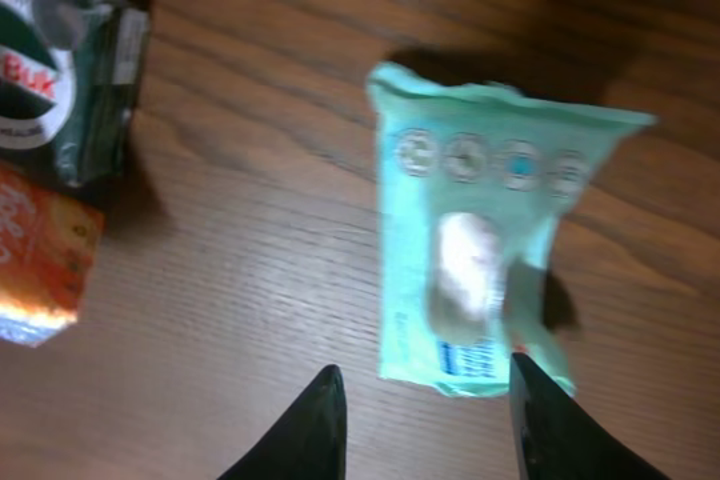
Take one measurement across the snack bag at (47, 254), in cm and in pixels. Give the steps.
Actual span ≈ 5.1 cm
Edges: (47, 192), (47, 338)
Span in the image = 338 - 192 = 146 px
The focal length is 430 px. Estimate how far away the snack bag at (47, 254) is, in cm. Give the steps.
Distance = focal length × actual span / span in the image = 430 × 5.1 / 146 = 15.0 cm
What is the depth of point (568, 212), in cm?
16.2
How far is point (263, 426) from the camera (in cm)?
21.0
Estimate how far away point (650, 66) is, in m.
0.14
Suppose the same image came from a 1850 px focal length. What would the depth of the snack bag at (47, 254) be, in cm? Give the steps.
Distance = focal length × actual span / span in the image = 1850 × 5.1 / 146 = 64.6 cm
